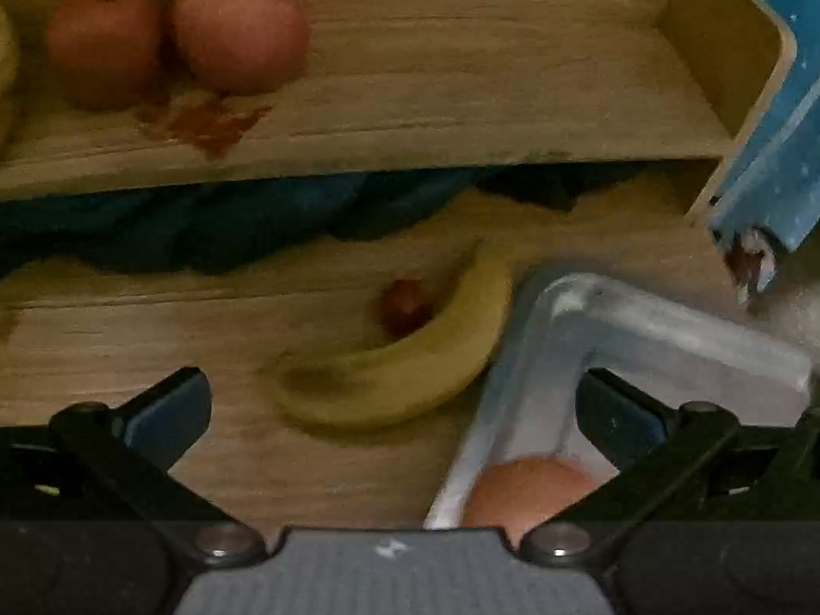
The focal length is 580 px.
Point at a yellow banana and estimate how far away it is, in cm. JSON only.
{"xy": [380, 387], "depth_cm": 22.5}
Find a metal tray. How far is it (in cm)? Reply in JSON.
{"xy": [573, 321], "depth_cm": 27.2}
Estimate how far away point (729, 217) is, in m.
0.464
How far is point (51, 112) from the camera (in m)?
0.246
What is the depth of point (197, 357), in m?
0.252
